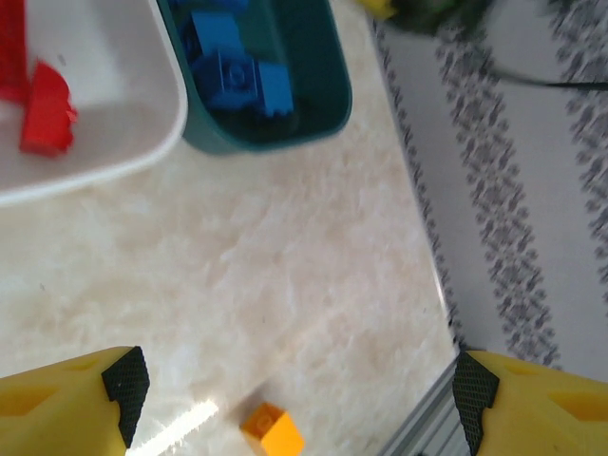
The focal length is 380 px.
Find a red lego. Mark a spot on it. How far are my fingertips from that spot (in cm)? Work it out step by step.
Where the fingertips would meet: at (300, 367), depth: about 9.4 cm
Red lego: at (47, 137), depth: about 21.3 cm
Forward = object depth - fingertip depth = 21.3 - 9.4 = 11.9 cm
Right of the fingertips: about -14.4 cm
Down from the fingertips: about -8.8 cm
Total distance = sqrt(forward^2 + right^2 + down^2) = sqrt(11.9^2 + (-14.4)^2 + (-8.8)^2) = 20.6 cm
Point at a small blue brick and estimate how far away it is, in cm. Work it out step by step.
Location: (275, 102)
Edge pixels: (273, 64), (275, 115)
Size in the image = sqrt((275 - 273)^2 + (115 - 64)^2) = 51 px
True size: about 4.3 cm
Depth = focal length * true size / size in the image = 380 * 4.3 / 51 = 32.0 cm
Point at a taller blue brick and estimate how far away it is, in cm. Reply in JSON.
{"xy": [207, 32], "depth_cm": 28.4}
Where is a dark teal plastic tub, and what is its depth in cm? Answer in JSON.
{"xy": [292, 33], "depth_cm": 36.2}
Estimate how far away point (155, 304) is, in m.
0.276
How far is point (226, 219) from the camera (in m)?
0.321
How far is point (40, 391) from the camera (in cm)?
6.9
